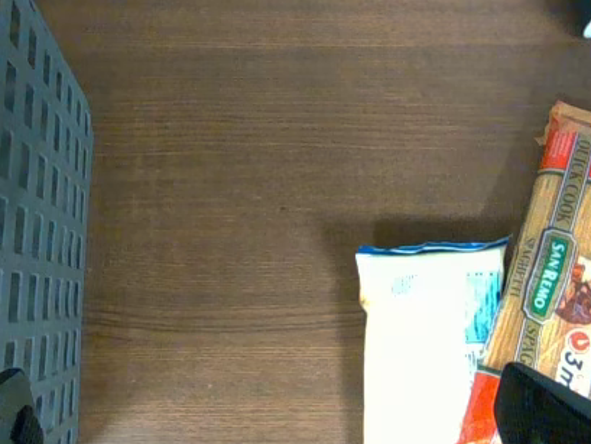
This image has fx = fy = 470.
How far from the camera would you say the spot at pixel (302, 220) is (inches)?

It's 16.9 inches away.

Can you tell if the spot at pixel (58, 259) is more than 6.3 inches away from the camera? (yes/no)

Yes.

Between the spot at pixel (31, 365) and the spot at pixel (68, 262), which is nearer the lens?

It looks like the spot at pixel (31, 365) is nearer.

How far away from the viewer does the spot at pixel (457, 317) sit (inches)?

I'd say 15.3 inches.

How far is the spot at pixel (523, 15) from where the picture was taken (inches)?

It's about 18.9 inches away.

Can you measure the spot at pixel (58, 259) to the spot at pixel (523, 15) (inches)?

Best guess: 19.1 inches.

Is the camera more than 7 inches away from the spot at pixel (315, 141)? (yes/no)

Yes.

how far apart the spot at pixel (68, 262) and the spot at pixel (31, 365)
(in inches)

Somewhere around 3.9 inches.

